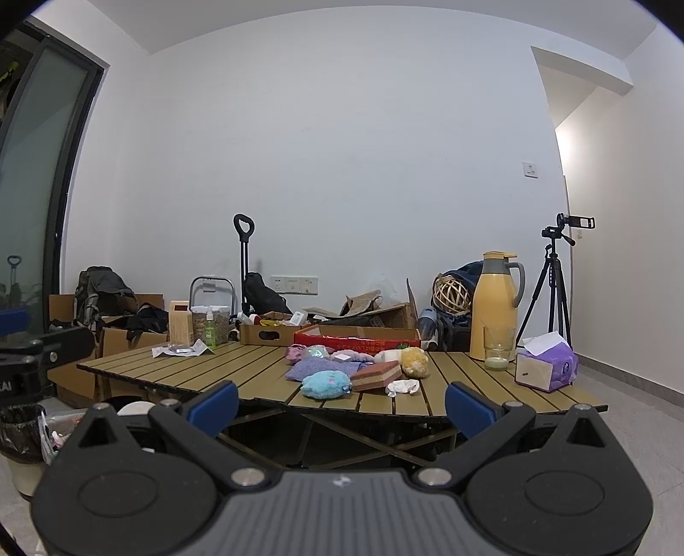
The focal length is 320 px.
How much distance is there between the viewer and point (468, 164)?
58.93 inches

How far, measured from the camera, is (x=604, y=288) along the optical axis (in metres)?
2.019

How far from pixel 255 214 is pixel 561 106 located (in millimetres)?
3304

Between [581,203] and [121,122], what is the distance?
4.093m

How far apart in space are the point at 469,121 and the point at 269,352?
1611mm

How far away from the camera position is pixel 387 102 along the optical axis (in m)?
1.527

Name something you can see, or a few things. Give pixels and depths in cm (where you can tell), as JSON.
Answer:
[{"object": "table", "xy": [205, 368], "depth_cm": 72.1}, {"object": "red box", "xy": [357, 340]}, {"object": "soft toys", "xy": [327, 384], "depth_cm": 54.5}]

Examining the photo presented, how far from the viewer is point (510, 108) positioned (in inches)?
56.27

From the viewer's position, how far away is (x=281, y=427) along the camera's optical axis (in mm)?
586

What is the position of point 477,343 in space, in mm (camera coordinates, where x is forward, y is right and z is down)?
(863, 389, 99)

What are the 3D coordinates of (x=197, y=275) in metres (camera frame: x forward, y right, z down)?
(1.726, -0.856, -0.200)

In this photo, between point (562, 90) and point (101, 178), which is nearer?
point (101, 178)

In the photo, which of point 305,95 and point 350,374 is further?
point 305,95

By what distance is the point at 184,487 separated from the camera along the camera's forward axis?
48mm

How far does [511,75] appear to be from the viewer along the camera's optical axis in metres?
1.402

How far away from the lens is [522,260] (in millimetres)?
1488

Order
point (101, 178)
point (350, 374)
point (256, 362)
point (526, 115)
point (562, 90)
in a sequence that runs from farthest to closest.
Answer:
point (562, 90)
point (101, 178)
point (526, 115)
point (256, 362)
point (350, 374)

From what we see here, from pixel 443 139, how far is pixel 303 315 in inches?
49.23
